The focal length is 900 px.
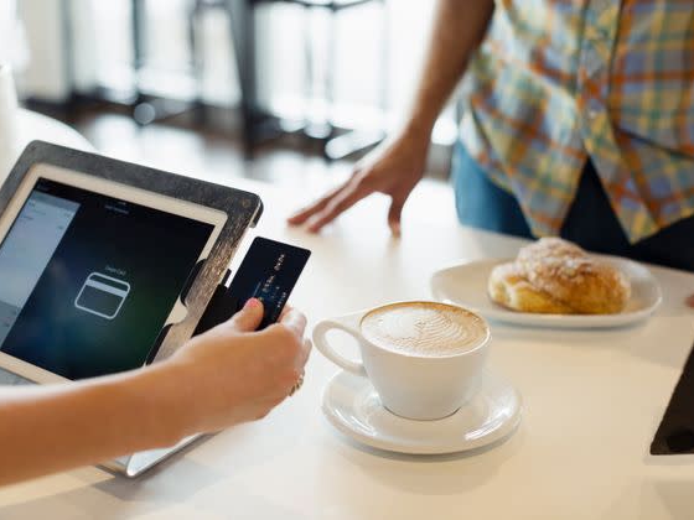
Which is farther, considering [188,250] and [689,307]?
[689,307]

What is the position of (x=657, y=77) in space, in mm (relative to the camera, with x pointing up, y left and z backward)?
(251, -426, -1236)

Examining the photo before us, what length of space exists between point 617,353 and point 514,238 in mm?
357

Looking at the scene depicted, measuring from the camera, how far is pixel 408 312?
84 cm

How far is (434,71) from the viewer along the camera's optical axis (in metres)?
1.49

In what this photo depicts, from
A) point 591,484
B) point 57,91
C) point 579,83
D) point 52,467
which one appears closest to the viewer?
point 52,467

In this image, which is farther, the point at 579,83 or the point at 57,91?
the point at 57,91

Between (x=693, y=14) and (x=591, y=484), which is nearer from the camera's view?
(x=591, y=484)

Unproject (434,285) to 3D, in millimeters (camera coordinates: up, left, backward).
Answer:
(-30, -104, -1074)

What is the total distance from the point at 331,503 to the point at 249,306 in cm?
17

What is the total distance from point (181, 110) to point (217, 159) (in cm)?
59

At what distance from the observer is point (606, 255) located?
1264 millimetres

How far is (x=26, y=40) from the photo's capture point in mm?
4543

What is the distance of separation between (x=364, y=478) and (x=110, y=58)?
4456 mm

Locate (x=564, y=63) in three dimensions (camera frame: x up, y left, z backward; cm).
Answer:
(28, -31, -130)

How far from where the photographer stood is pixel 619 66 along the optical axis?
4.09 ft

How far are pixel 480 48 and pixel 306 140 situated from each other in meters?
2.79

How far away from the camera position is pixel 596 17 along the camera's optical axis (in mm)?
1227

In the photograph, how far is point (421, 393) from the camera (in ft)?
2.56

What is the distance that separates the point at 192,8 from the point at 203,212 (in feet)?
12.1

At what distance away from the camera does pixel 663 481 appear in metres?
0.76

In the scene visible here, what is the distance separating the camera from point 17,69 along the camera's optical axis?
430 centimetres

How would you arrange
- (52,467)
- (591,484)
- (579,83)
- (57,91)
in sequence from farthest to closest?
1. (57,91)
2. (579,83)
3. (591,484)
4. (52,467)
